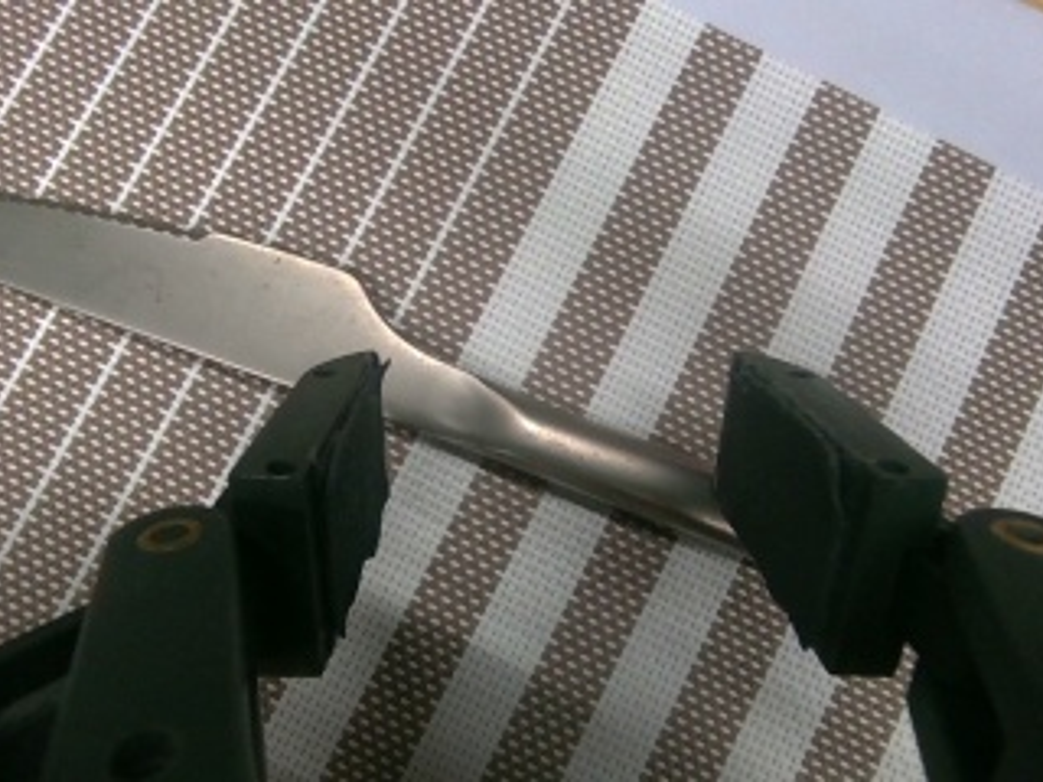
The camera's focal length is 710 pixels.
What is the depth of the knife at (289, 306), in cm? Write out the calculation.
Physical size ≈ 2.0 cm
Edge pixels: (265, 376), (305, 263)
Size in the image = √((305 - 265)² + (376 - 263)²) = 120 px
Depth = focal length · physical size / size in the image = 710 · 2.0 / 120 = 11.8 cm
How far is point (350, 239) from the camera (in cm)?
11.8
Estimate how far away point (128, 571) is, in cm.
6.1
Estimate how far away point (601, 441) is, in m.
0.112
